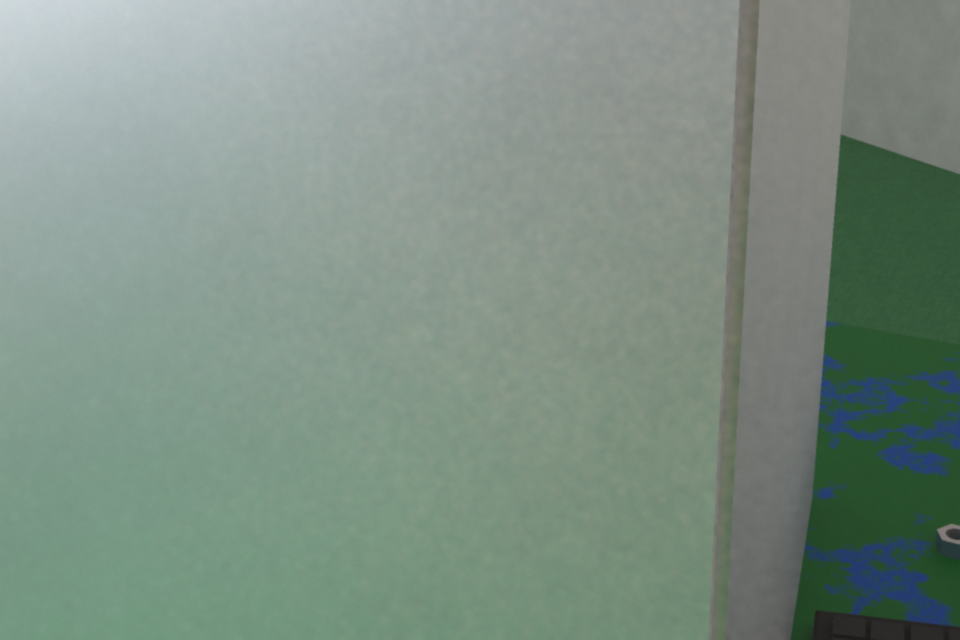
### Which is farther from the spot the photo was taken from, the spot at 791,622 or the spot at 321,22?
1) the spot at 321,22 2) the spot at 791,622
2)

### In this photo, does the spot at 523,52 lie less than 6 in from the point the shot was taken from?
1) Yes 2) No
2)

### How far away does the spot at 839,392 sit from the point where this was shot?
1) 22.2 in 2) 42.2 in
2)

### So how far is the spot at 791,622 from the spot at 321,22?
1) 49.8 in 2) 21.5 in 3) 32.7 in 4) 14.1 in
2)

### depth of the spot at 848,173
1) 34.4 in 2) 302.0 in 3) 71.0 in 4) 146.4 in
4)

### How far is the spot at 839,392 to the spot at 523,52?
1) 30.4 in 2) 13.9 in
1)

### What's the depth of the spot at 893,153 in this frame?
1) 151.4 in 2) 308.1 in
1)

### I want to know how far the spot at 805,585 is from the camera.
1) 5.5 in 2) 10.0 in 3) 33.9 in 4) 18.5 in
3)

